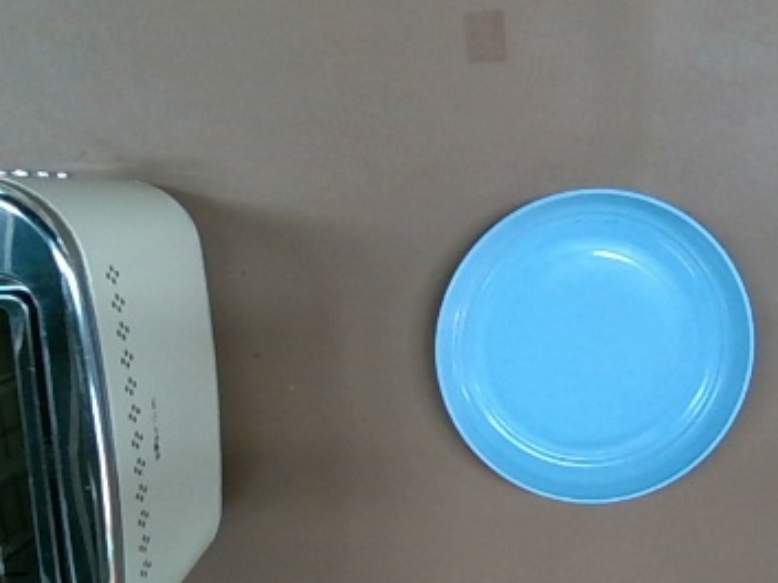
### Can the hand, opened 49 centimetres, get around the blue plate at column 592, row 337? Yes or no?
yes

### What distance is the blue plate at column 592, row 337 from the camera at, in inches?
~21.4 inches

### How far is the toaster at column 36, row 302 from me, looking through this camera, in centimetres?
~35.8 centimetres

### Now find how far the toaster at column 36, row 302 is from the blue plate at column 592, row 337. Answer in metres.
~0.316 metres

